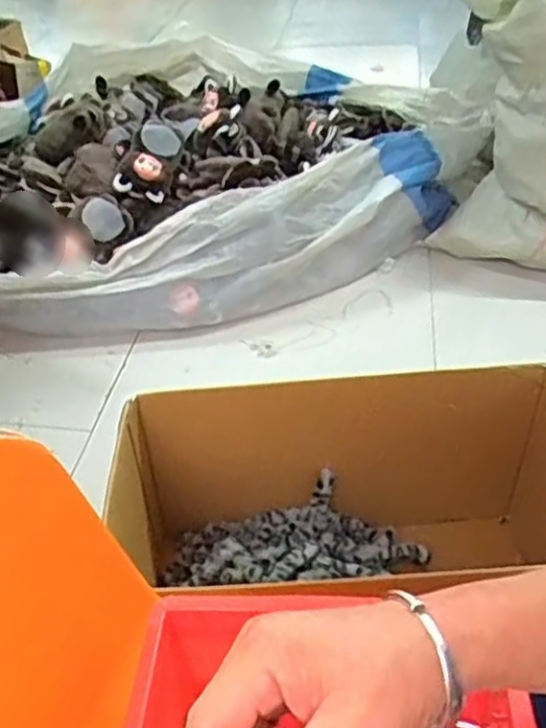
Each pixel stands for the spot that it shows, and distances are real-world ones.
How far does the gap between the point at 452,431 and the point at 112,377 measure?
0.653 metres

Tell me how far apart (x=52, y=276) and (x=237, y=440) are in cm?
61.2

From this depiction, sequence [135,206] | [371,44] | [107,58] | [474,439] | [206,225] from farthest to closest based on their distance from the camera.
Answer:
[371,44]
[107,58]
[135,206]
[206,225]
[474,439]

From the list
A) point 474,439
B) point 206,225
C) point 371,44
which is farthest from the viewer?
point 371,44

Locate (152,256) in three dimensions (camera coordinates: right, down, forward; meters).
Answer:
(-0.229, -0.202, 1.326)

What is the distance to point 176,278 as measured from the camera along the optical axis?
1.345 m

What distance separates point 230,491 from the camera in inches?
38.45

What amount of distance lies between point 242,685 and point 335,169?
1.254m

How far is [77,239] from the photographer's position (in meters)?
1.284

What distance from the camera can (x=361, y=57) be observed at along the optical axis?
2.712 metres

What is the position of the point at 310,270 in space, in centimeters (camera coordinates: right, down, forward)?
(7.4, -19.0, 144.9)

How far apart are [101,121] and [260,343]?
0.637 m

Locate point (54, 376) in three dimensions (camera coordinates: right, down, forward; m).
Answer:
(-0.412, 0.024, 1.303)

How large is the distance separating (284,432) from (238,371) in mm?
439

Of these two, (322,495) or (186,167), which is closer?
(322,495)

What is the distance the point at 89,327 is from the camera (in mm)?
1358

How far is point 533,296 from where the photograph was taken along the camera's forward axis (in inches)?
57.71

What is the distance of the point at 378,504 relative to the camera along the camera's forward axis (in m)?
1.012

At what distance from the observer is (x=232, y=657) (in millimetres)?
295

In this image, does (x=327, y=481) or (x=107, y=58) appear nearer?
(x=327, y=481)

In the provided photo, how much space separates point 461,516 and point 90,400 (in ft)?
2.174

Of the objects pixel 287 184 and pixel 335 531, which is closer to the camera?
pixel 335 531

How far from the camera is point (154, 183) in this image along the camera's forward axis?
1.495 metres
